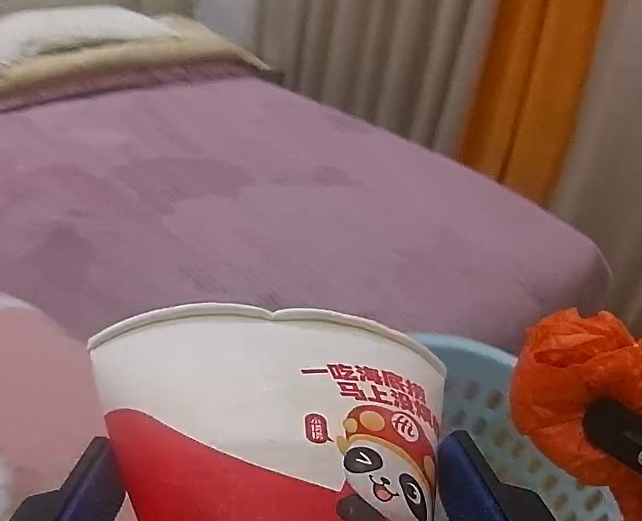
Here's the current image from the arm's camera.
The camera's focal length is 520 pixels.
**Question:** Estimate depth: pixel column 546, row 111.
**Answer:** Measured from the camera, pixel column 546, row 111 is 1.541 metres away.

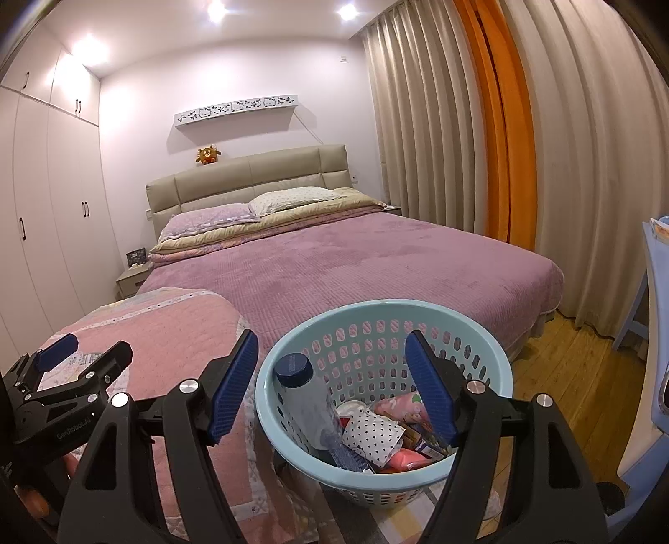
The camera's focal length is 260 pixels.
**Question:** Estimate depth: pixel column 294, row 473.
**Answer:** Measured from the camera, pixel column 294, row 473 is 0.272 metres away.

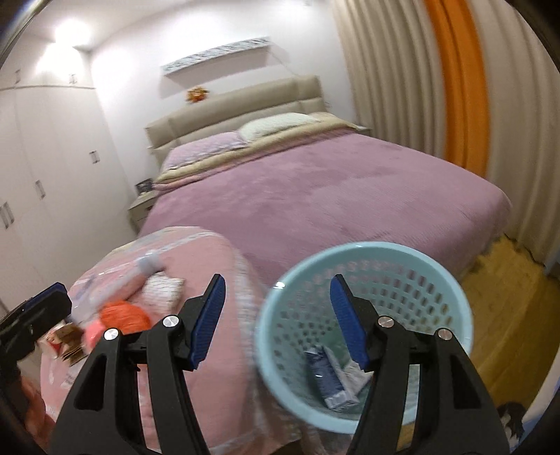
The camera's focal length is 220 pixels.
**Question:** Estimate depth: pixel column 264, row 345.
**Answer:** Measured from the camera, pixel column 264, row 345 is 0.221 metres away.

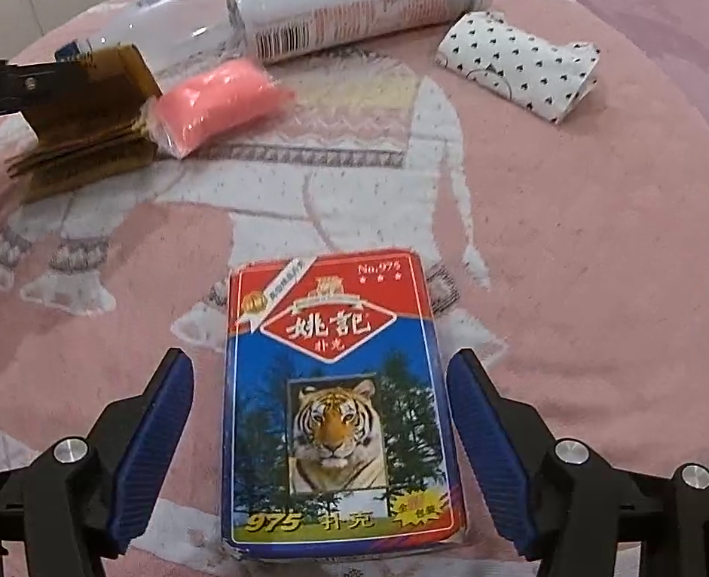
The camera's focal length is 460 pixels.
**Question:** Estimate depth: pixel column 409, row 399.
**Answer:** Measured from the camera, pixel column 409, row 399 is 0.112 metres away.

